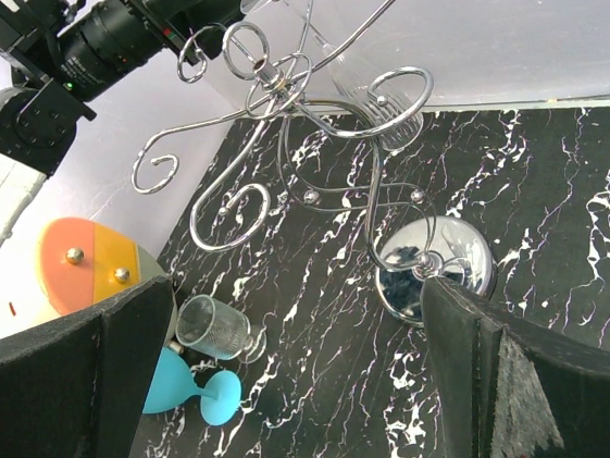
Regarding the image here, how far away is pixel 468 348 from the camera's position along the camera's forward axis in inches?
4.20

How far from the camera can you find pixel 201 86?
0.916 meters

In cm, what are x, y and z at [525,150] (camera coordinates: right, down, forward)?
(27.5, -9.7, 52.2)

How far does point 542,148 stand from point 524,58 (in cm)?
11.7

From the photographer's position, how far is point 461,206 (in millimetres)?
535

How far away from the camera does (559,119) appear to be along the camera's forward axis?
51.7 cm

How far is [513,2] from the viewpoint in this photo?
472mm

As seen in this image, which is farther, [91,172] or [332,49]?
[91,172]

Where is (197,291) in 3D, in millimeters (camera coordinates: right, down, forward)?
(-186, 108, 745)

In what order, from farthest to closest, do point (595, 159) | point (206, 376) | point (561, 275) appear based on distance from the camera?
point (206, 376) → point (595, 159) → point (561, 275)

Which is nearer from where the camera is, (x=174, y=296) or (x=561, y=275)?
(x=561, y=275)

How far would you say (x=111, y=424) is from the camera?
104 mm

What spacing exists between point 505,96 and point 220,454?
24.21 inches

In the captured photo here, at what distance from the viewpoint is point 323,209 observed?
2.173ft

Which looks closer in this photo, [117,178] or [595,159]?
[595,159]

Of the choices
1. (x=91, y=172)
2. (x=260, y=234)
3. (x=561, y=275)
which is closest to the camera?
(x=561, y=275)

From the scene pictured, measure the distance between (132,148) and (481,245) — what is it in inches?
25.90

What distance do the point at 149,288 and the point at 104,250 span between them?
0.589 m

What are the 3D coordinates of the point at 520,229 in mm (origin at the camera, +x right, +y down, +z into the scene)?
(246, 0, 479)

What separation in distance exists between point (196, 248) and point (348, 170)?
32.5 centimetres

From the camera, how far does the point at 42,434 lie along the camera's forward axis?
0.077 metres

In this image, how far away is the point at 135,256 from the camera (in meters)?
0.707

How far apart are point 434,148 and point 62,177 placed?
619 millimetres
